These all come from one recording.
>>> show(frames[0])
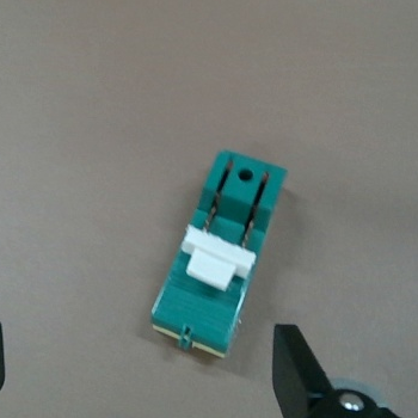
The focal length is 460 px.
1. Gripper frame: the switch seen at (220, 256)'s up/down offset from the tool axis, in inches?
I'd say 0.5 inches up.
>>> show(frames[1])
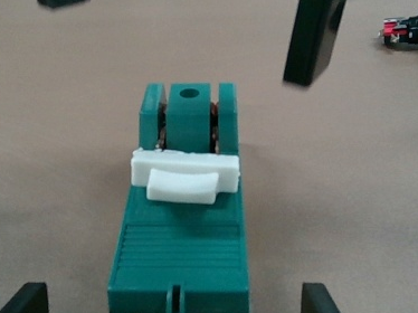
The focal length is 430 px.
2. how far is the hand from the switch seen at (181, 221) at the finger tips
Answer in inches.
About 1.6 inches straight-line.
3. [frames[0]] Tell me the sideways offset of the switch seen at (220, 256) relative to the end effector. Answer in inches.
Should be 1.5 inches to the right.
